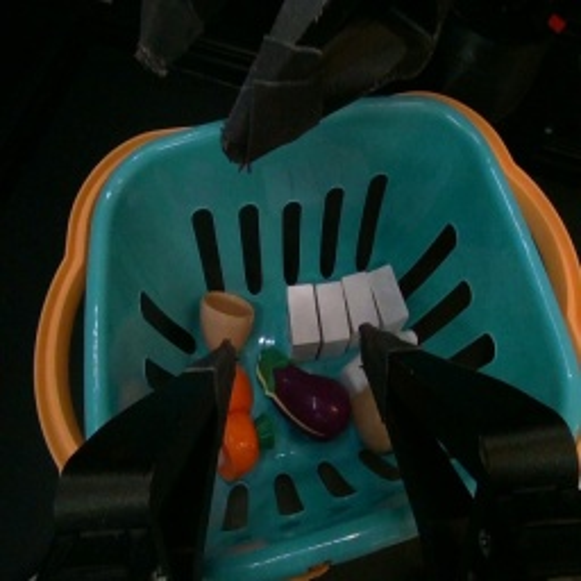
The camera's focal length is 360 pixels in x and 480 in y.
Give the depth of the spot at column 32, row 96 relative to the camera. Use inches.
14.7
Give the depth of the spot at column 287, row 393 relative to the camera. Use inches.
10.5
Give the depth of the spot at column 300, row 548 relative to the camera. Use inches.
5.8
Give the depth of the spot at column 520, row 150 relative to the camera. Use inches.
15.2
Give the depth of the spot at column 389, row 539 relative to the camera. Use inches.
5.9
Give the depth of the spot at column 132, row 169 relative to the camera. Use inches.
7.9
